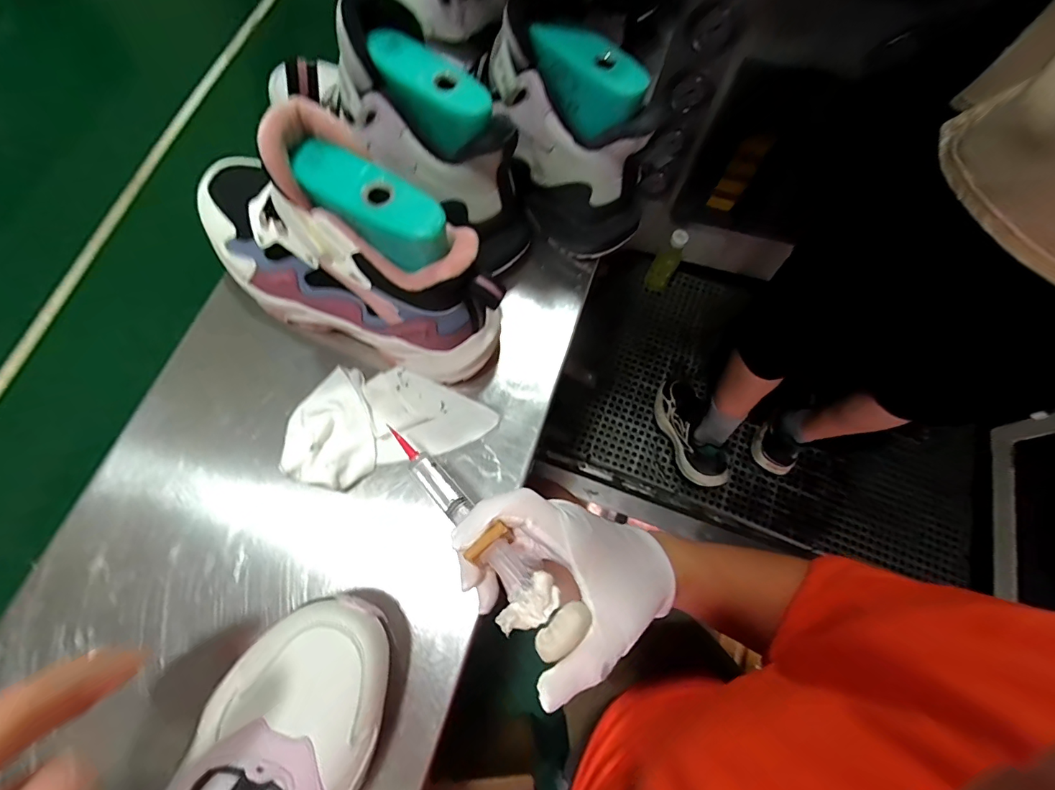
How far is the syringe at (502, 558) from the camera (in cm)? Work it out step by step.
Edge pixels: (388, 428), (587, 634)
Physical size ~ 16.2 cm
Size in pixels = sqrt((587 - 388)**2 + (634 - 428)**2) = 286 px
Focal length ~ 460 px
Depth = focal length * physical size / size in pixels = 460 * 16.2 / 286 = 26.1 cm
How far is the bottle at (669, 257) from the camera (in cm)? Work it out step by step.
Edge pixels: (684, 229), (649, 291)
Physical size ~ 18.6 cm
Size in pixels = sqrt((684 - 649)**2 + (291 - 229)**2) = 71 px
Depth = focal length * physical size / size in pixels = 460 * 18.6 / 71 = 120.5 cm
